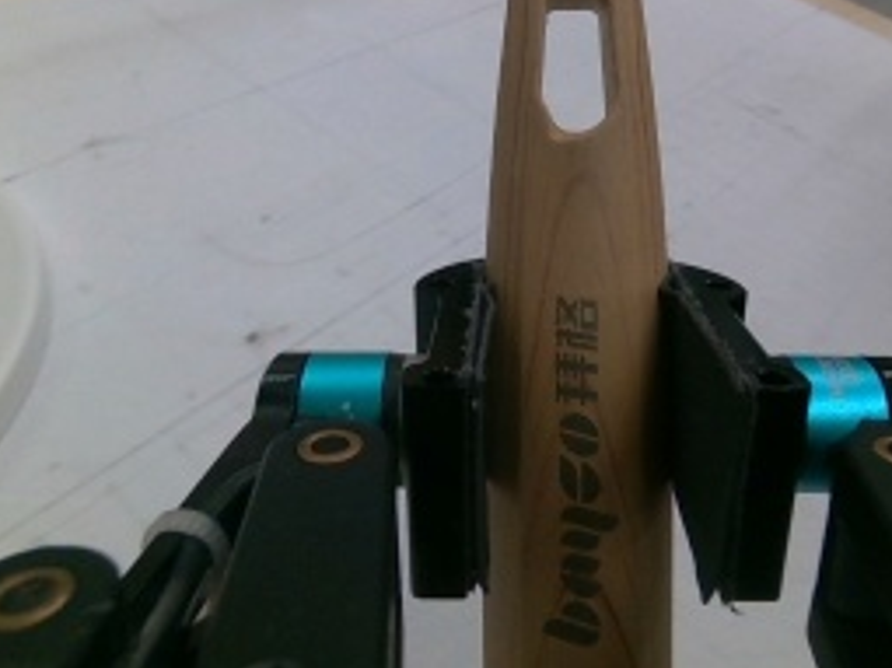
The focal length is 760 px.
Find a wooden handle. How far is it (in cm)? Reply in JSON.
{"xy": [575, 257], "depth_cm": 8.0}
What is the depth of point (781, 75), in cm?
45.1
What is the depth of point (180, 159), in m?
0.296
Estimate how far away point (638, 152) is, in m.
0.084
